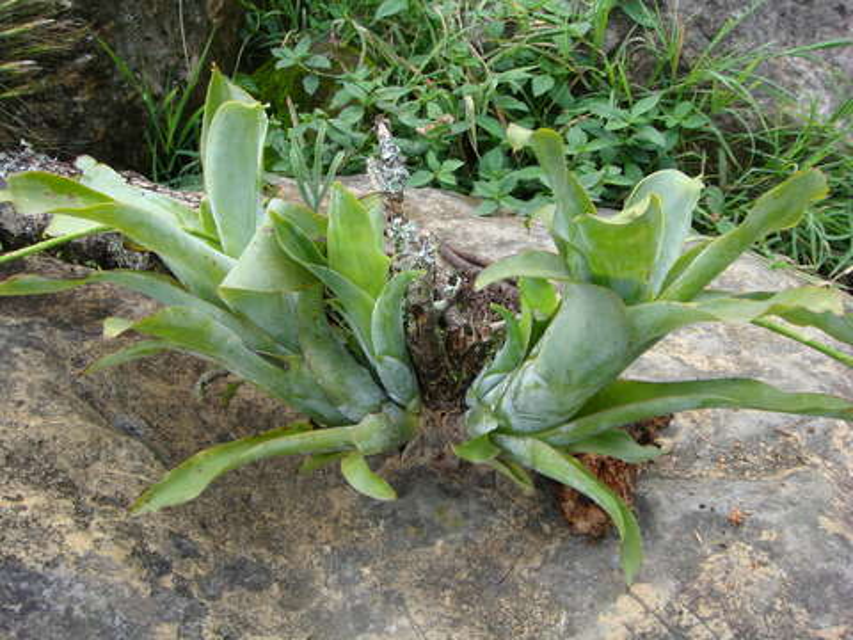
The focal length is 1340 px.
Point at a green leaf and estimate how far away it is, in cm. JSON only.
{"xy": [233, 459], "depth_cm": 111.8}
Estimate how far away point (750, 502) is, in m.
1.23
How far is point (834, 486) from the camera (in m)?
1.27
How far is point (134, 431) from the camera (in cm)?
123.3
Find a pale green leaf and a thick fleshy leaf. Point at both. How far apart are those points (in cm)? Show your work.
Pale green leaf: pixel (235, 171), depth ≈ 116.4 cm
Thick fleshy leaf: pixel (242, 360), depth ≈ 117.7 cm
Gap across the image ≈ 16.4 cm
Depth gap = 117.7 − 116.4 = 1.3 cm
Total distance = √(gap across the image² + depth gap²) = √(16.4² + 1.3²) = 16.5 cm
